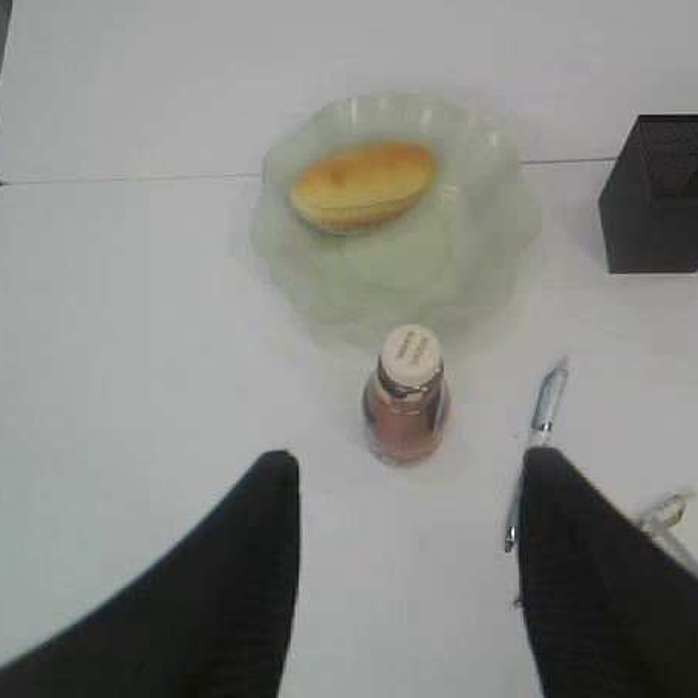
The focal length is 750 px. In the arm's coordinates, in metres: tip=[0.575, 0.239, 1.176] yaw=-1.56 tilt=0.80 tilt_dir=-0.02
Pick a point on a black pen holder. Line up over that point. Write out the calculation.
Black pen holder: at (651, 215)
Going straight down, the gripper lands at: (380, 616)
Error right in the image ≈ 0.184 m
Error up in the image ≈ 0.254 m
Image right, in the arm's axes = (cos(yaw), sin(yaw)) = (cos(-1.56), sin(-1.56)) = (0.011, -1.000)
Image up, in the arm's axes = (-sin(yaw), cos(yaw)) = (1.000, 0.011)
Move = error right · image right + error up · image up = 0.184 · (0.011, -1.000) + 0.254 · (1.000, 0.011) = (0.256, -0.181) m
Target = tip + move = (0.575, 0.239) + (0.256, -0.181) = (0.831, 0.058) m
Distance to move = √(0.256² + (-0.181)²) = 0.314 m
Already lined up (within 0.02 m)? 0.314 ≥ 0.02, so no
